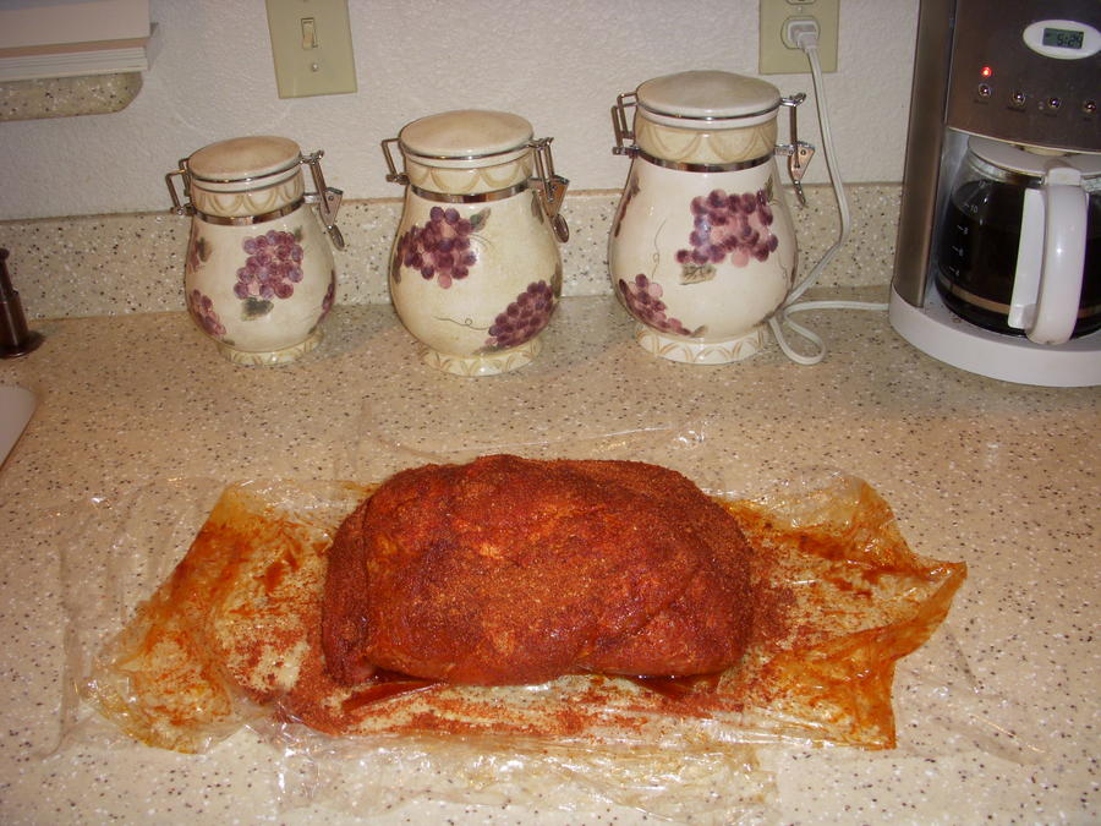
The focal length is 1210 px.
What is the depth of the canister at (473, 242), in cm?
99.7
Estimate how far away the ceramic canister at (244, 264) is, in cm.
103.3
